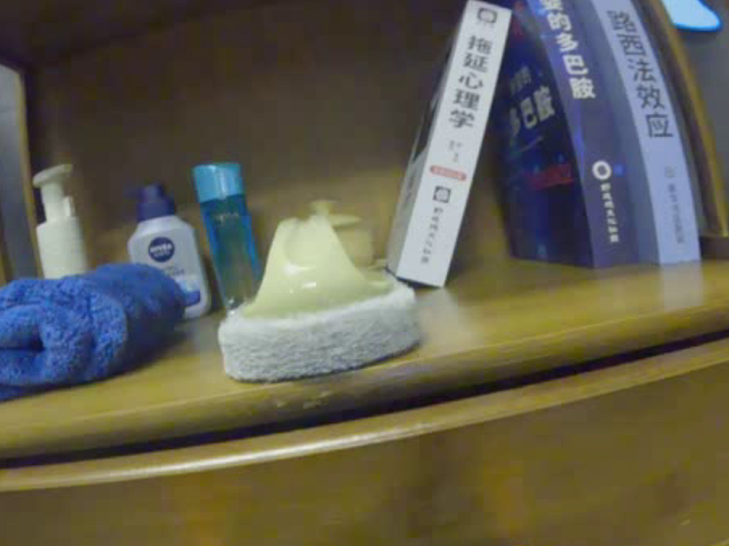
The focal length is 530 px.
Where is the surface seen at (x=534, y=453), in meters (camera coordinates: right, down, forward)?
(0.050, 0.059, 0.139)

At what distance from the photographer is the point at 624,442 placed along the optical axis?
14.2 cm

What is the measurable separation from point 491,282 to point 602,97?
16.5cm

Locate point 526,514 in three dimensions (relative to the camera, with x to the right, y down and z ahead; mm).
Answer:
(50, 82, 138)

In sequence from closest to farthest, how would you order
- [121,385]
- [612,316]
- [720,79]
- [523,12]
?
[612,316] < [121,385] < [523,12] < [720,79]

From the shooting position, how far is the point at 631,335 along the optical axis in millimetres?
168

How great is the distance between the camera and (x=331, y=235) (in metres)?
0.196

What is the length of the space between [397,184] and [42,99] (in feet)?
1.358

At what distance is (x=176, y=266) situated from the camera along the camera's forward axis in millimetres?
439

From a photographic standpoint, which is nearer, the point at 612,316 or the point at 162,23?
the point at 612,316

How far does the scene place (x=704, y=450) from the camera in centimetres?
14.4

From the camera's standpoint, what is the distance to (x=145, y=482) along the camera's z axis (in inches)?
5.20

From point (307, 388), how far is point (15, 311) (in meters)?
0.157

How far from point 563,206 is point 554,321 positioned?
19.1 centimetres

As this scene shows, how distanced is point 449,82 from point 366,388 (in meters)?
0.272

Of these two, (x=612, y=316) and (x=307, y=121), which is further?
(x=307, y=121)

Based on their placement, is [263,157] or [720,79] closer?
[263,157]

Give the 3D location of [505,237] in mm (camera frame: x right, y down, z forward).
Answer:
(134, -42, 496)

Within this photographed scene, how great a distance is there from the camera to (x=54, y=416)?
0.171 metres

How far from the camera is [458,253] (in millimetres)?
510

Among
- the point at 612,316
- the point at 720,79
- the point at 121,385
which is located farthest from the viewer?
the point at 720,79

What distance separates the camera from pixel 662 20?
0.272 m
